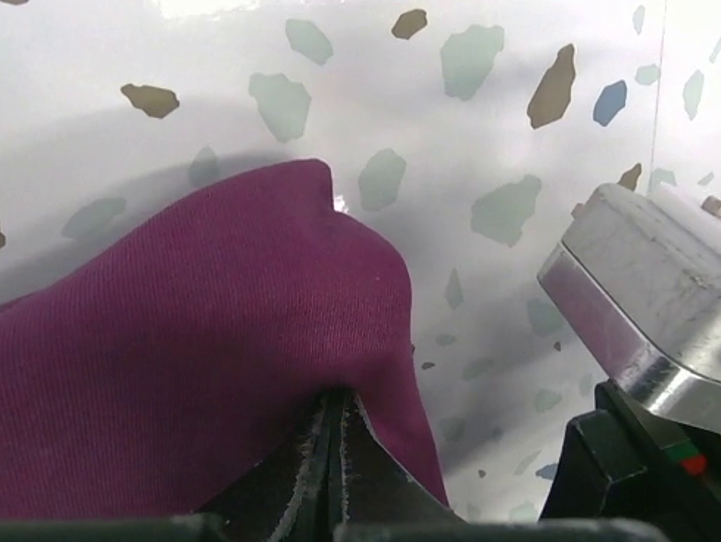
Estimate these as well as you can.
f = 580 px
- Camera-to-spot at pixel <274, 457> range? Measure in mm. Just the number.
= 97
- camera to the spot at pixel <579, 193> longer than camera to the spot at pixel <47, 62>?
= yes
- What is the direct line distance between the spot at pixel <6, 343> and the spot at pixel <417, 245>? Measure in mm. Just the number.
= 116
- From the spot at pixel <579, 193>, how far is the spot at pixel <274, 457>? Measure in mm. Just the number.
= 154
